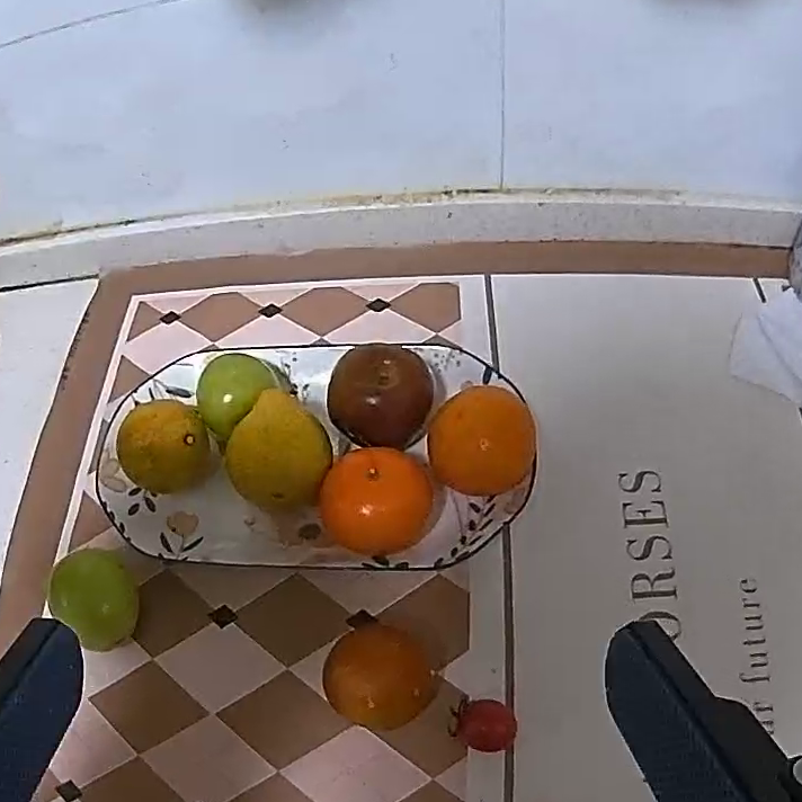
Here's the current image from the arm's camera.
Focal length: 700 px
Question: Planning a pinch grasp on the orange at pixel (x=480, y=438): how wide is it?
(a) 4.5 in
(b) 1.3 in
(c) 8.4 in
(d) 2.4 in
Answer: (d) 2.4 in

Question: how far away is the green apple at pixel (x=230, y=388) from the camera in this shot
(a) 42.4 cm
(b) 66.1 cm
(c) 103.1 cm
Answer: (a) 42.4 cm

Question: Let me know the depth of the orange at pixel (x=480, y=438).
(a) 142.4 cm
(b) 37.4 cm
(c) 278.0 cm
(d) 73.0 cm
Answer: (b) 37.4 cm

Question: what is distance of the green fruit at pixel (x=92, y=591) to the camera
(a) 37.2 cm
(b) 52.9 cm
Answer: (a) 37.2 cm

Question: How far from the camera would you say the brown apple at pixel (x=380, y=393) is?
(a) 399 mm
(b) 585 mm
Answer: (a) 399 mm

